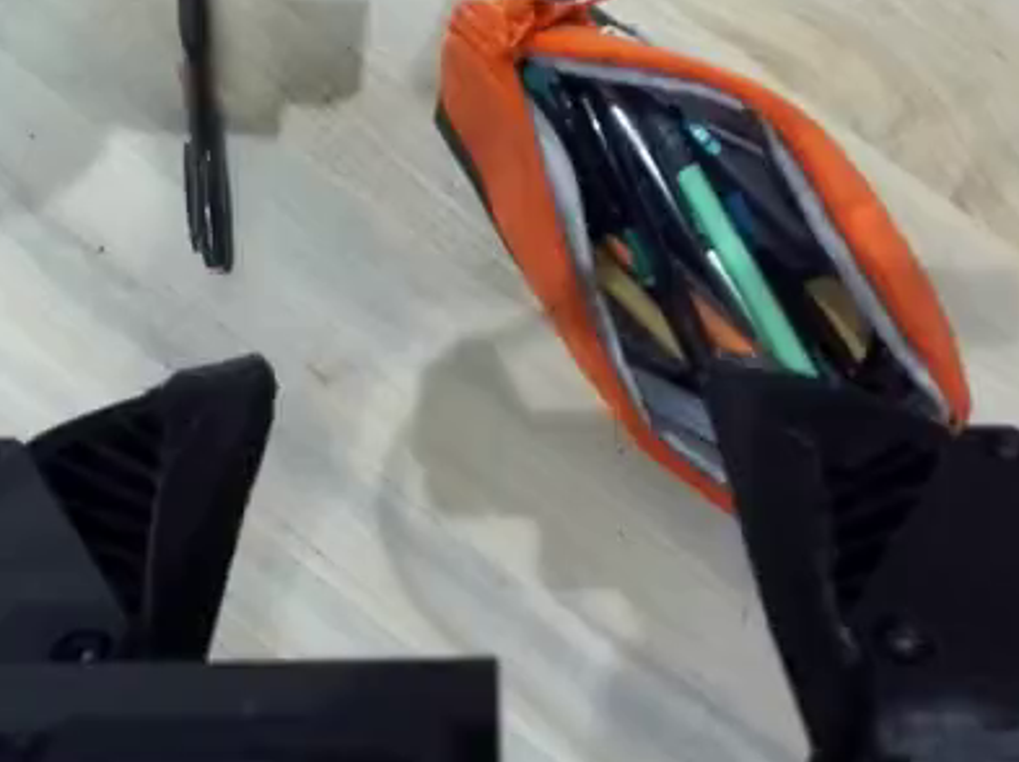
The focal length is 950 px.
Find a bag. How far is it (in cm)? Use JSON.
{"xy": [706, 244], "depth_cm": 34.7}
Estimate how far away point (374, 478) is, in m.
0.407
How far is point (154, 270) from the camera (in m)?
0.415
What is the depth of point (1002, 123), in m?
0.369
